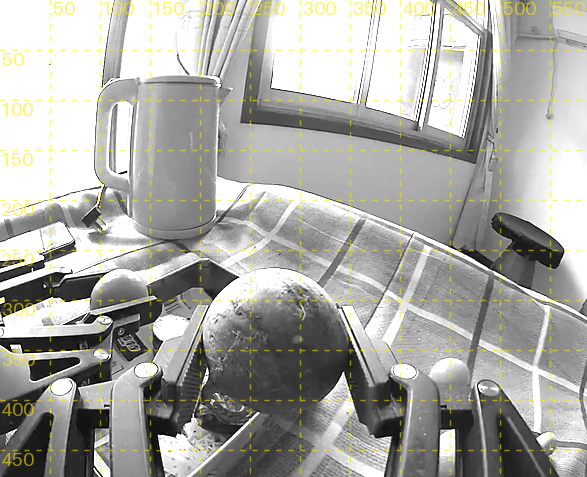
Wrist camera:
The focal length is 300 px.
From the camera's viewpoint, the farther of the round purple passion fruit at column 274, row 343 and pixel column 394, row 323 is pixel column 394, row 323.
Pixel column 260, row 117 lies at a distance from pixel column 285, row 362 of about 46.0 inches.
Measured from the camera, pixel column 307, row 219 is 17.0 inches away.
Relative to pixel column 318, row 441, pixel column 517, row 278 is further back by 54.1 inches.
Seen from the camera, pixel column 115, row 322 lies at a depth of 5.4 inches.
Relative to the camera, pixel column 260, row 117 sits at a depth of 44.1 inches.
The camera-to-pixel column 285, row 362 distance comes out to 3.0 inches.
